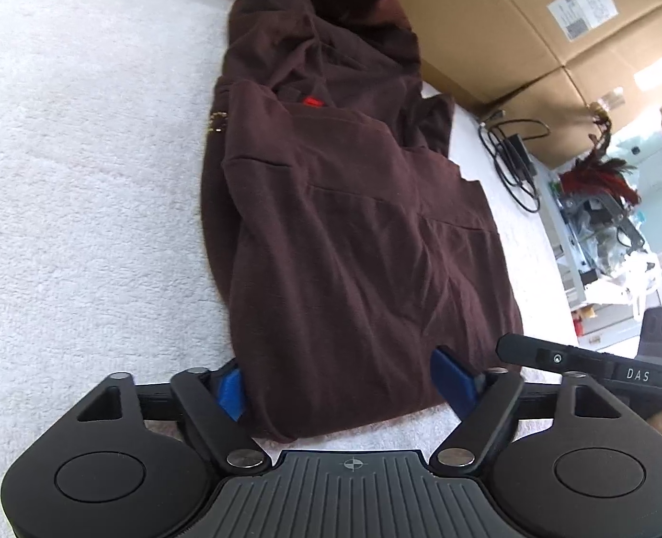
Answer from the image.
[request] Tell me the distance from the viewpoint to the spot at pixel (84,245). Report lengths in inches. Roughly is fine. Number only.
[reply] 5
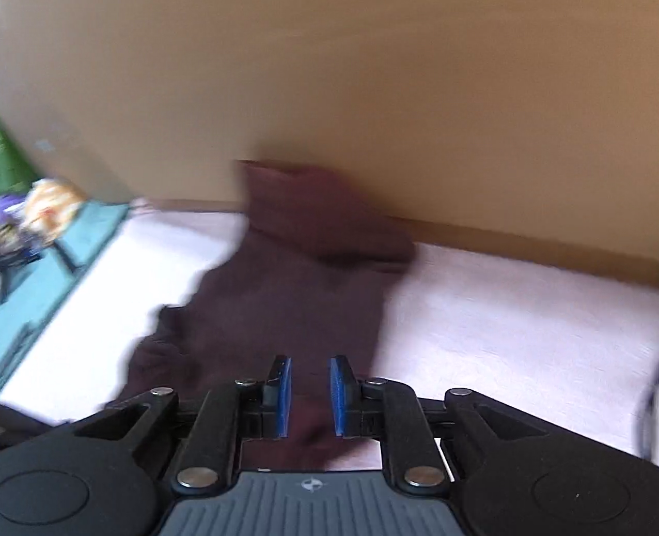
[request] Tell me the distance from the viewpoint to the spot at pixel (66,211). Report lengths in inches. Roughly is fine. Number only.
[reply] 34
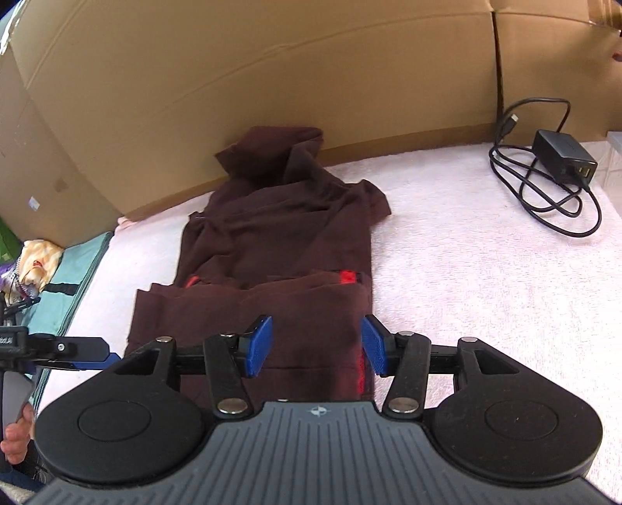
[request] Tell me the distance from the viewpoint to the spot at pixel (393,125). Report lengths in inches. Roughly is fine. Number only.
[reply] 13
